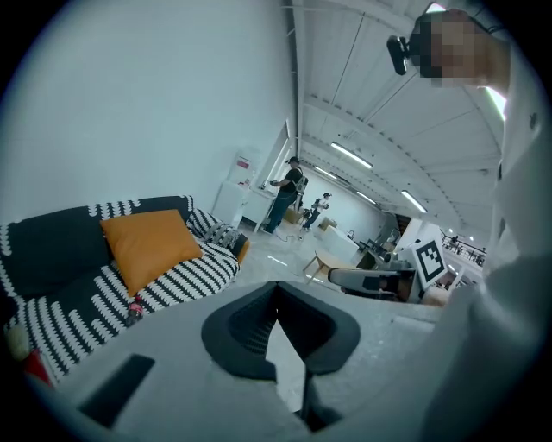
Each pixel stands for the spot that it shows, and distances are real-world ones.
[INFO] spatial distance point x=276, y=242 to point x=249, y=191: 1.41 m
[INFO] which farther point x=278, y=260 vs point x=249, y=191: Point x=278, y=260
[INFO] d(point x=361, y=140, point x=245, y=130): 2.74 m
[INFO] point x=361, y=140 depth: 2.48 m
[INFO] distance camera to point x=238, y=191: 1.45 m
